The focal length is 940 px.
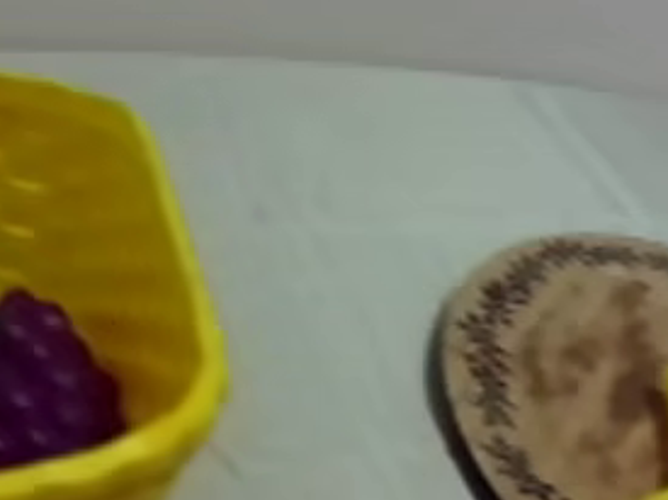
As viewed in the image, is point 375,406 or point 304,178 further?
point 304,178

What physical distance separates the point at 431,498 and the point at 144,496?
0.15 m

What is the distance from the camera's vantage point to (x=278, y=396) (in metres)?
0.39

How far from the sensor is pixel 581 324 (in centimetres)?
46.1

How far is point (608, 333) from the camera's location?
1.511 feet

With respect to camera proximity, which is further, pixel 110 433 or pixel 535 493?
pixel 535 493

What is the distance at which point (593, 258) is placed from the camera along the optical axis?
0.51 m

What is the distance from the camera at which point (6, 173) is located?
1.247ft

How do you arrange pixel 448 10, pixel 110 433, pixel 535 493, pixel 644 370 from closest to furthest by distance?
pixel 110 433, pixel 535 493, pixel 644 370, pixel 448 10

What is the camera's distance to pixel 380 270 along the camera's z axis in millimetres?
476

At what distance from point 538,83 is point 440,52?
3.22 inches

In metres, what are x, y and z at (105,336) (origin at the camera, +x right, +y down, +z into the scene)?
(-0.085, 0.032, 0.342)

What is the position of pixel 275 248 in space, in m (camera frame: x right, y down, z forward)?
(-0.029, -0.001, 0.474)

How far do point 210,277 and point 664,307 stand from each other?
244mm

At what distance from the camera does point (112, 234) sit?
1.148 ft

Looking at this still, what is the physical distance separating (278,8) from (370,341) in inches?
12.04

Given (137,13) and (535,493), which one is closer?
(535,493)

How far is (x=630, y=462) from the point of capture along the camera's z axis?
38.7 cm

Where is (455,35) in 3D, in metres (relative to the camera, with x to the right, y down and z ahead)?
(0.090, -0.160, 0.685)

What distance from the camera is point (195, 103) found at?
588 mm

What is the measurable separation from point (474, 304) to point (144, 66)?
0.979 feet

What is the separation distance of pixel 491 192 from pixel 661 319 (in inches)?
5.23

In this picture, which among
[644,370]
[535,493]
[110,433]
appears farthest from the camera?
[644,370]
